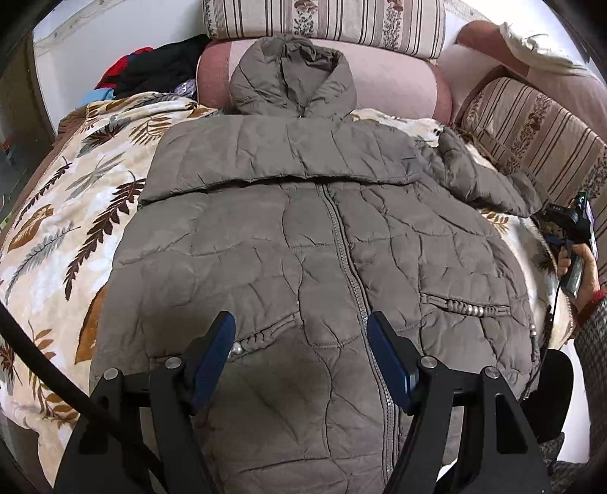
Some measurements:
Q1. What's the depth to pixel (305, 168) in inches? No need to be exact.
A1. About 11 inches.

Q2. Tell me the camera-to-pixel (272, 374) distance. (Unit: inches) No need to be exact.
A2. 6 inches.

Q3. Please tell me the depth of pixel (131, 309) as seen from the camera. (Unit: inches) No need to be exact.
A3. Depth: 7 inches.

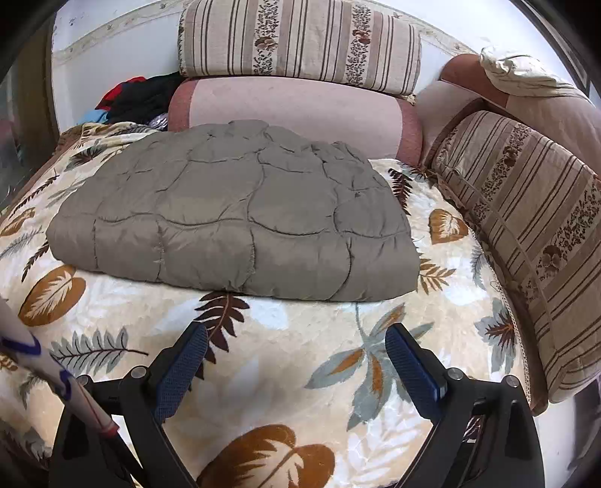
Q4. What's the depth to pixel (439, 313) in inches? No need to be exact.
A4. About 11 inches.

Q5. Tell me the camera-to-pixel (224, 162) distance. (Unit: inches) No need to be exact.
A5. 10 inches.

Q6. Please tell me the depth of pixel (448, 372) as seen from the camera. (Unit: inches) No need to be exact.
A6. Depth: 3 inches.

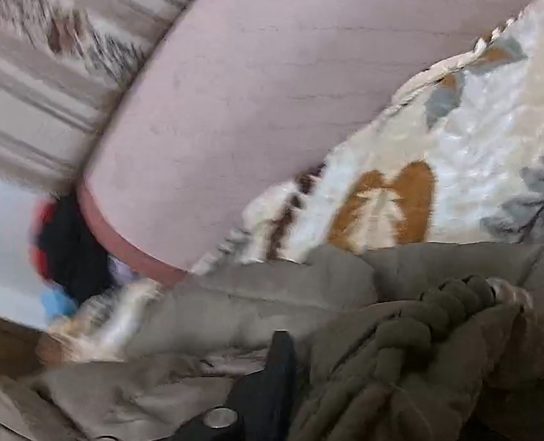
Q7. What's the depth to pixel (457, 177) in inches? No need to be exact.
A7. About 10 inches.

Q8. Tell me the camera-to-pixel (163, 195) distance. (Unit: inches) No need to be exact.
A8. 18 inches.

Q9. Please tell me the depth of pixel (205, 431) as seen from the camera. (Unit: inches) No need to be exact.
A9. Depth: 3 inches.

